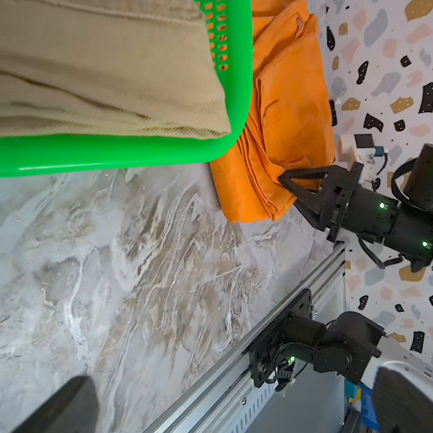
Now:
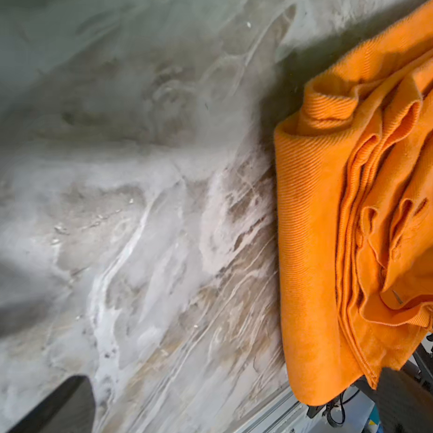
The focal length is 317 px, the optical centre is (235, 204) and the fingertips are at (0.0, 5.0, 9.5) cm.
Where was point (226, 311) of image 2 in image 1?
[146, 311]
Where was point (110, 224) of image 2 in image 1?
[65, 276]
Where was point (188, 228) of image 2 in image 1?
[105, 269]
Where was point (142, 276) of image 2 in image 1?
[87, 298]
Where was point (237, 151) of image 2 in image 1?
[120, 226]
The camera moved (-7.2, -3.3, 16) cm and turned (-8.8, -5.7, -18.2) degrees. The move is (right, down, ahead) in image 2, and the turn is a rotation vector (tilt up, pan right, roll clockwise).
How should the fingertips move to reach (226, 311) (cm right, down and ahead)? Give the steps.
In image 1: (146, 311)
Lens distortion: small
With the camera's turn undone = (146, 311) rotated by (8.8, 5.7, 18.2) degrees = (161, 232)
Disparity in y = 232 - 311 = -79 px
Pixels from centre = 232 - 204 = 28 px
Depth = (focal length * move down - pixels from centre * move ahead) / disparity = (317 * (-3.3) - 28 * 16) / (-79) = (-1046.1 - 448) / (-79) = -1494.1 / (-79) = 18.9 cm
Right of the camera ≈ -0.6 cm
Down from the camera ≈ 6.0 cm
From the fingertips = (right, down, depth) - fingertips = (-0.6, 6.0, 18.9) - (0.0, 5.0, 9.5) = (-0.6, 1.0, 9.4) cm
Between the fingers? no
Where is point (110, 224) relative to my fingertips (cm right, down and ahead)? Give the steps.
In image 1: (65, 276)
Lens distortion: small, but non-square pixels can throw off triangulation
Depth ≈ 11.1 cm
Right of the camera = (x - centre x) * depth / focal length = (110 - 235) * 11.1 / 317 = -4.4 cm
Down from the camera = (y - centre y) * depth / focal length = (224 - 204) * 11.1 / 317 = 0.7 cm
From the fingertips = (right, down, depth) - fingertips = (-4.4, 0.7, 11.1) - (0.0, 5.0, 9.5) = (-4.4, -4.3, 1.6) cm
Between the fingers? no
